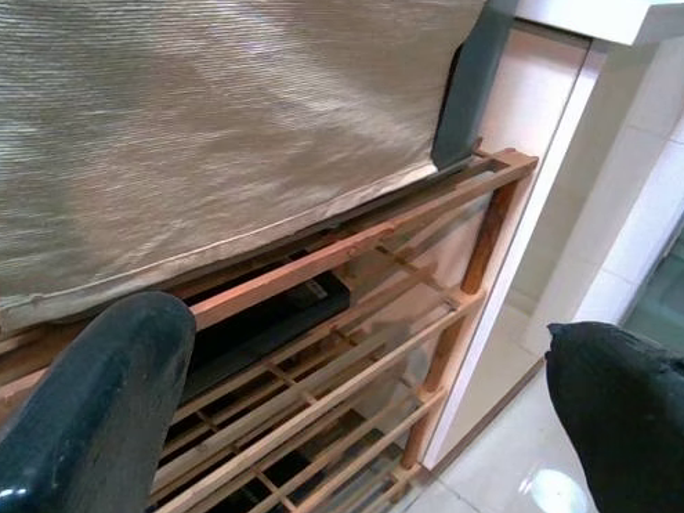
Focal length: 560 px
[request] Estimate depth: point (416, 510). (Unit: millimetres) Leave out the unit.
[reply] 882
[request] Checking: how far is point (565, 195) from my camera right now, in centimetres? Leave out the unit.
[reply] 67
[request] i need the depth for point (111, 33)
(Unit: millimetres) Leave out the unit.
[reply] 218
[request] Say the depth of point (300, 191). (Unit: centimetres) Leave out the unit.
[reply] 34
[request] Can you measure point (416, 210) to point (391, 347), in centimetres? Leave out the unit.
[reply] 23
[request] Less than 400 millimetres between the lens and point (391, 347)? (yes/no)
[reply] No.
